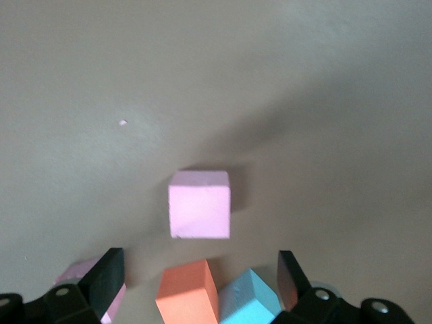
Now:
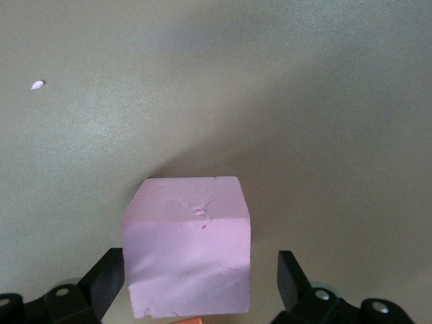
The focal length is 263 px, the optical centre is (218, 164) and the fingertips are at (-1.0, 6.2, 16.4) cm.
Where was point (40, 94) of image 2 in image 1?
[123, 127]
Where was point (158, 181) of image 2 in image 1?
[184, 172]
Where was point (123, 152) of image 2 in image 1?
[164, 157]
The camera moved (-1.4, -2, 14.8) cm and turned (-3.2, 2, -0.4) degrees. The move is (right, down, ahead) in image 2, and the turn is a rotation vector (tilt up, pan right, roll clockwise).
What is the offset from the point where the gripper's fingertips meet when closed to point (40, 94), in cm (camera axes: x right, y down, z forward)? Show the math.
Same point in image 1: (123, 127)
Lens distortion: small
Without the rotation = (123, 127) rotated by (3.2, -2, 0.4) degrees = (112, 111)
Shift in x = 112 - 40 = 72 px
Pixels from centre = 112 - 218 = -106 px
Depth = (focal length * move right - pixels from centre * move ahead) / shift = (263 * (-1.4) - (-106) * 14.8) / 72 = (-368.2 - (-1568.8)) / 72 = 1200.6 / 72 = 16.7 cm
Right of the camera ≈ -11.4 cm
Down from the camera ≈ -4.6 cm
Offset = (right, down, depth) - fingertips = (-11.4, -4.6, 16.7) - (-1.0, 6.2, 16.4) = (-10.4, -10.8, 0.3) cm
If I closed now, would that point be between the fingertips? no
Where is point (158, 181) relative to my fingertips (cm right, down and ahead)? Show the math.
Same point in image 1: (184, 172)
Lens distortion: small
Without the rotation = (184, 172) rotated by (3.2, -2, 0.4) degrees = (175, 157)
Shift in y = 157 - 181 = -24 px
Pixels from centre = 157 - 164 = -7 px
Depth = (focal length * move down - pixels from centre * move ahead) / shift = (263 * (-2) - (-7) * 14.8) / (-24) = (-526 - (-103.6)) / (-24) = -422.4 / (-24) = 17.6 cm
Right of the camera = (x - centre x) * depth / focal length = (158 - 218) * 17.6 / 263 = -4.0 cm
Down from the camera = (y - centre y) * depth / focal length = (181 - 164) * 17.6 / 263 = 1.1 cm
Offset = (right, down, depth) - fingertips = (-4.0, 1.1, 17.6) - (-1.0, 6.2, 16.4) = (-3.0, -5.1, 1.2) cm
If I closed now, would that point be between the fingertips? no
